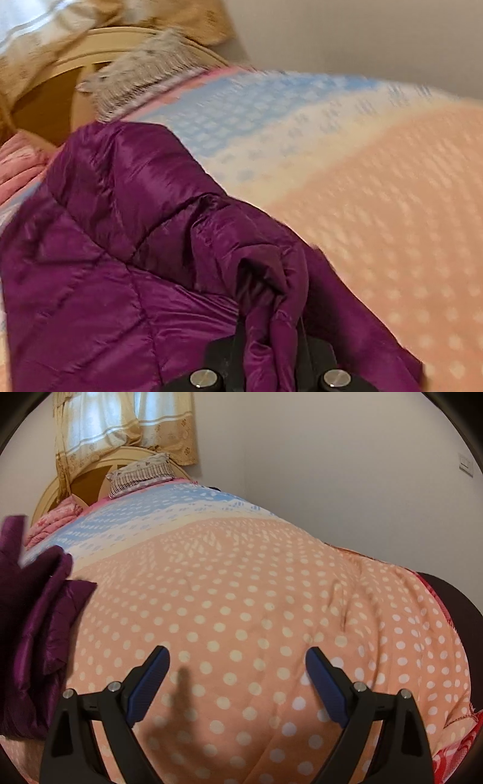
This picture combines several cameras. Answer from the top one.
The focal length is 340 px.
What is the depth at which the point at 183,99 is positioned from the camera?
1182mm

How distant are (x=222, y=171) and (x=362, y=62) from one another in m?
1.481

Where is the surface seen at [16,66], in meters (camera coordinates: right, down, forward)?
(-1.170, -0.693, 1.399)

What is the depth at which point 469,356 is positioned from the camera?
152 millimetres

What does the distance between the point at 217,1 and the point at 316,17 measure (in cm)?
57.6

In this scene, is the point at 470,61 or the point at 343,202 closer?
the point at 343,202

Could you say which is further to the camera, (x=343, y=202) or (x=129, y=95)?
(x=129, y=95)

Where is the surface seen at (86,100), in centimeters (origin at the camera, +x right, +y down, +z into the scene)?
(-81.7, -51.5, 162.5)

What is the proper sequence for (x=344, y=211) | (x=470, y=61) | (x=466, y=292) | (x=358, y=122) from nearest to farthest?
(x=466, y=292)
(x=344, y=211)
(x=358, y=122)
(x=470, y=61)

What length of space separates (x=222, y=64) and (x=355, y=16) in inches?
29.87

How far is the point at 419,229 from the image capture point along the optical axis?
0.257m

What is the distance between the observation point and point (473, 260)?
0.205 metres

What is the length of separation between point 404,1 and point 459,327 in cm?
146.2

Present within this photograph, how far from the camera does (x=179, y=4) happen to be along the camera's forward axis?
166.9 centimetres

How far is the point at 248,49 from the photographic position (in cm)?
188.0

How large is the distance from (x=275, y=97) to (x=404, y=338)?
26.67 inches

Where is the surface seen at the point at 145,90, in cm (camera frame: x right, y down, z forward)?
(-44.4, -49.1, 148.4)

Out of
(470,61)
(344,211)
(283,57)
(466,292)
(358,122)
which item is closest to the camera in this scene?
(466,292)

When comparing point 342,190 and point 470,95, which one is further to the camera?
point 470,95

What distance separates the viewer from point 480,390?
13.2 centimetres

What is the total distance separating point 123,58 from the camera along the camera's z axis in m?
1.561

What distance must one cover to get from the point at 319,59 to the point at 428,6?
990 mm

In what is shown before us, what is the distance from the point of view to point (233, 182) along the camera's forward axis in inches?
18.87
